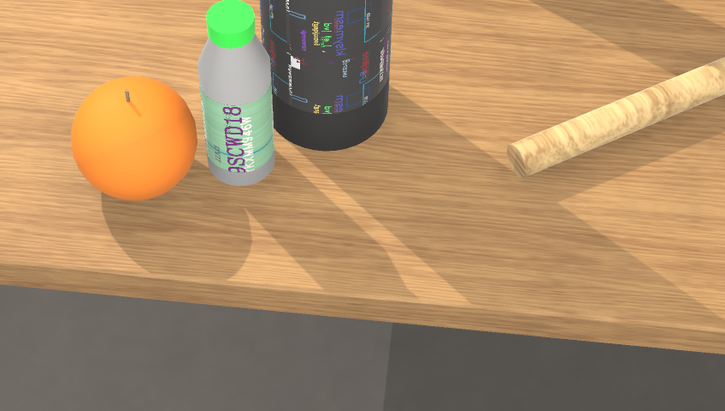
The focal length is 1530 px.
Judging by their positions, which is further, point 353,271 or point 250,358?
point 250,358

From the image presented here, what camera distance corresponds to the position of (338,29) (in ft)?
3.190

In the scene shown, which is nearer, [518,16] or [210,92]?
[210,92]

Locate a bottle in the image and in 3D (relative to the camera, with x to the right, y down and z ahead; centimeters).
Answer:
(236,96), at (-8.0, -7.0, 97.5)

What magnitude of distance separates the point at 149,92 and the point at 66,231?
11.2cm

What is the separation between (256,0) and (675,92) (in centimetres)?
32.0

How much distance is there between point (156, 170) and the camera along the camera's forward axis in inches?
39.13

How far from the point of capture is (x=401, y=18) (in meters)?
1.147

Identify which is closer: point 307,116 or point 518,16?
point 307,116

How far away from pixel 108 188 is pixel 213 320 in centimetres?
81.3

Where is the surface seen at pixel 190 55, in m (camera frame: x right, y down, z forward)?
(-0.126, -0.110, 1.122)

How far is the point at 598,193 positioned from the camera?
105.0 cm

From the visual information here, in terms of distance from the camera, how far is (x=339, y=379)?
5.767ft

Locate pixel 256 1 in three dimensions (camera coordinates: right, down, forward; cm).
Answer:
(-8.1, -15.4, 115.6)

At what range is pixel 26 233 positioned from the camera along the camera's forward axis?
1023 mm

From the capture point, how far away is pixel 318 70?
1002 mm

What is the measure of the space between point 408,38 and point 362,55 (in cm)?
14.0

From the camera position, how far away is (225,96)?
3.200 feet
